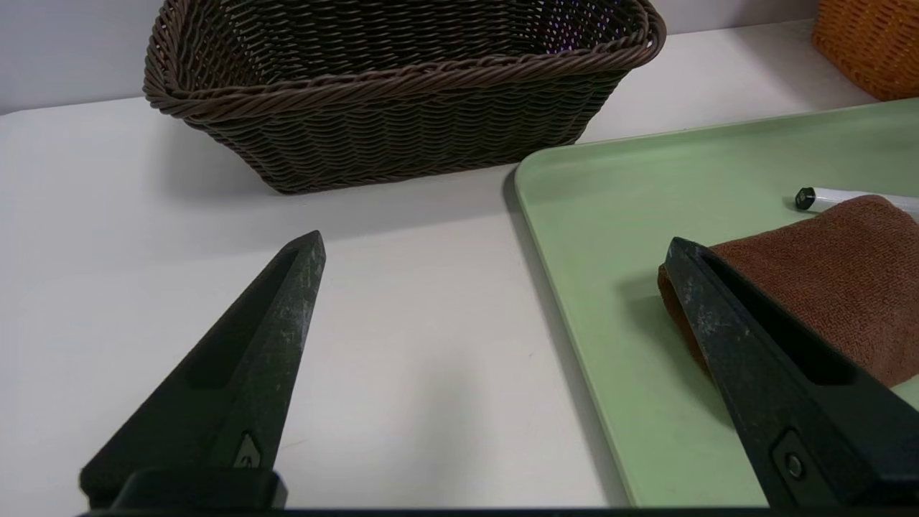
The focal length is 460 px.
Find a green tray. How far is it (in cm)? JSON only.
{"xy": [700, 185], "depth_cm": 32.5}
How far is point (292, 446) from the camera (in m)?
0.23
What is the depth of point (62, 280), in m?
0.29
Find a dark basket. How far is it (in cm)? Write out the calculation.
Location: (359, 92)
Edges: (146, 96), (607, 96)
Size in the image = 607 - 146 = 461 px
True size ≈ 26.4 cm
Depth = focal length × true size / size in the image = 460 × 26.4 / 461 = 26.3 cm
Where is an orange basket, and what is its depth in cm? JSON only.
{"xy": [866, 29], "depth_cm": 37.2}
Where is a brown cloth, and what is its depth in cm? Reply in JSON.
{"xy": [834, 264], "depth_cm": 20.7}
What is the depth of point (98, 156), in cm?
37.1
